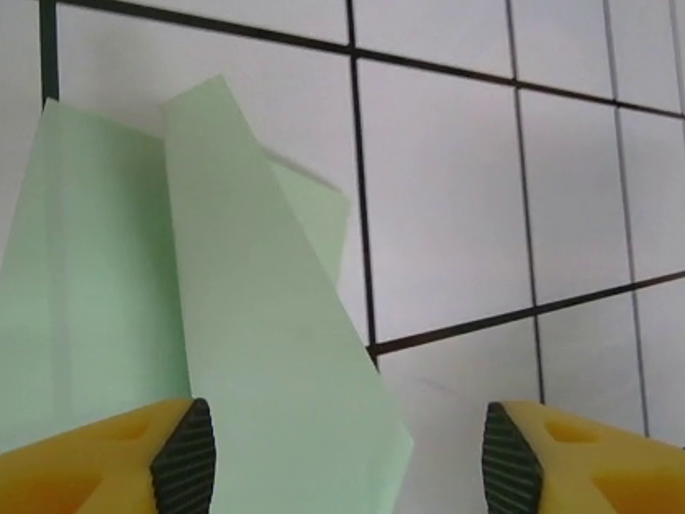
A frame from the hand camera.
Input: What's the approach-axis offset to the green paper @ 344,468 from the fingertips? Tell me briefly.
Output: Around 7.3 cm forward.
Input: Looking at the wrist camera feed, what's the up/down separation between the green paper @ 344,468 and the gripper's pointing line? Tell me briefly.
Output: Approximately 9.3 cm down.
